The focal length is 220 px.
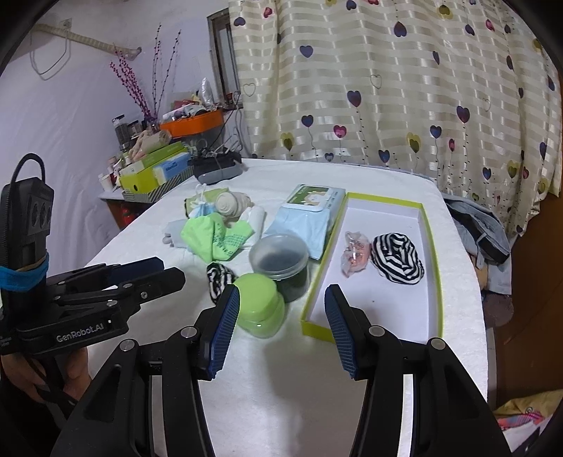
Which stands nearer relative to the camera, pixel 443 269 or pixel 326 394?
pixel 326 394

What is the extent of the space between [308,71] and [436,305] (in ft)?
2.504

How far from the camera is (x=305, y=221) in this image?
0.969ft

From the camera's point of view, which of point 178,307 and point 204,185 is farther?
point 204,185

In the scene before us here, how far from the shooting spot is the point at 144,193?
0.644 m

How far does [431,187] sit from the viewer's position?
1.476 ft

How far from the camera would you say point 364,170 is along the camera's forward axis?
1.798ft

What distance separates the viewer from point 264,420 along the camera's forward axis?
5.82 inches

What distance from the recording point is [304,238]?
0.953 ft

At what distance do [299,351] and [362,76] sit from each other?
0.760 metres

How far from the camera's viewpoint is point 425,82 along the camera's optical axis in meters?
0.444

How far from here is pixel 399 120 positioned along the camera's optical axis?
58.9cm

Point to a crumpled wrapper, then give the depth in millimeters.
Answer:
[355,253], 260 millimeters

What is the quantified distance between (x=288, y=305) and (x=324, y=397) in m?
0.122

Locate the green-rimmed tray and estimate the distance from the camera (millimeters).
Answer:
(407, 224), 348 millimeters

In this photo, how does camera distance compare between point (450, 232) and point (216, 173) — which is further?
point (216, 173)

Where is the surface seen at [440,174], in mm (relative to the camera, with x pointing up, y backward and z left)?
(223, -613, -590)

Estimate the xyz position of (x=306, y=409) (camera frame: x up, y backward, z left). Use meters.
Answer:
(-0.164, -0.154, -0.025)

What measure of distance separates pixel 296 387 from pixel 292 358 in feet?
0.111
